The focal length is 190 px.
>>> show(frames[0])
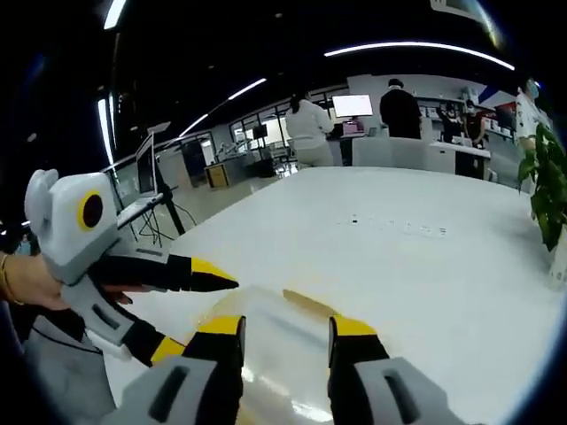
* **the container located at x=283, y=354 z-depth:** 7 in
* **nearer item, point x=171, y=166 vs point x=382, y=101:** Point x=382, y=101
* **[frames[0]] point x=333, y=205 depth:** 20 in
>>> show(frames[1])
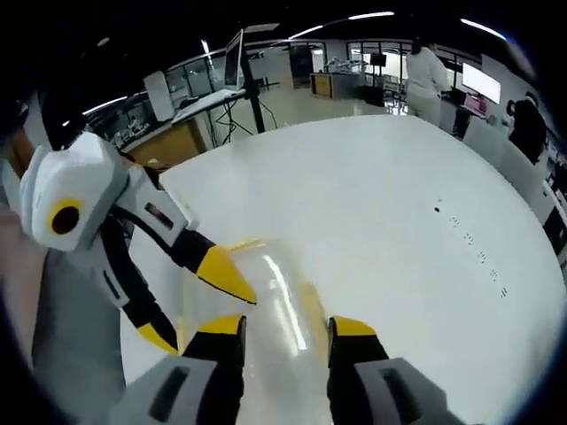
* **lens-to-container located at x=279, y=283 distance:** 9 in
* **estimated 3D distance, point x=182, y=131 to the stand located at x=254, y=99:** 45 in
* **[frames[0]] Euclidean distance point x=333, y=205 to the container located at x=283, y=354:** 17 in
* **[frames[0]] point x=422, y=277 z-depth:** 9 in
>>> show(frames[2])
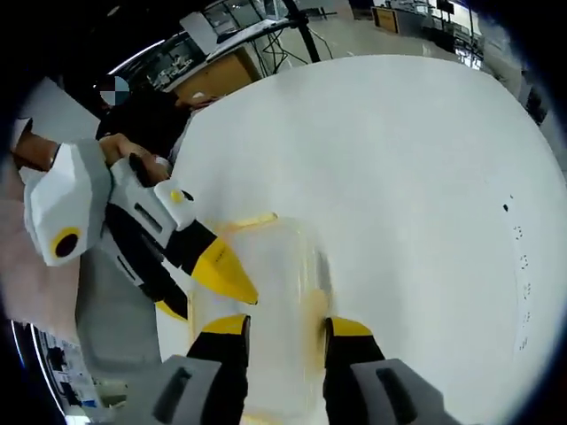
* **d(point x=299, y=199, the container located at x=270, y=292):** 4 in
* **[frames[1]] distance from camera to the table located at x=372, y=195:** 12 in
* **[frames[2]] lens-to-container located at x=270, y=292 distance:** 8 in
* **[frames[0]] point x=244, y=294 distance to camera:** 11 in
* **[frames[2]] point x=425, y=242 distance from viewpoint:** 6 in
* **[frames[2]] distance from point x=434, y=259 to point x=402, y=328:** 3 in
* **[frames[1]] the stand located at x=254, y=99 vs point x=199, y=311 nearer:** Point x=199, y=311
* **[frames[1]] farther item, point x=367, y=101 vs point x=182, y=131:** Point x=367, y=101
